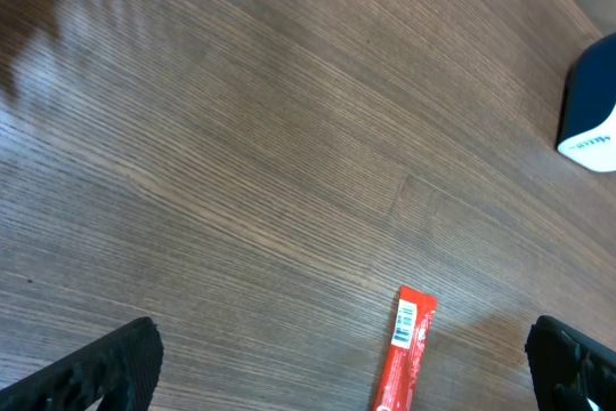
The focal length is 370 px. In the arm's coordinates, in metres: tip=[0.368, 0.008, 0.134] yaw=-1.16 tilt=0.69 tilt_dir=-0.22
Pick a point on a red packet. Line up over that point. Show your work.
Red packet: at (418, 304)
Where the gripper would land: (238, 278)
Error right in the picture ≈ 0.135 m
Error up in the picture ≈ -0.025 m
Picture right, in the arm's axes = (cos(yaw), sin(yaw)) = (cos(-1.16), sin(-1.16)) = (0.399, -0.917)
Picture up, in the arm's axes = (-sin(yaw), cos(yaw)) = (0.917, 0.399)
Move = error right · picture right + error up · picture up = 0.135 · (0.399, -0.917) + (-0.025) · (0.917, 0.399) = (0.031, -0.134) m
New position = tip + move = (0.368, 0.008) + (0.031, -0.134) = (0.399, -0.126) m
Length of the move = √(0.031² + (-0.134)²) = 0.138 m
Lined up before the move (within 0.02 m)? 0.138 ≥ 0.02, so no
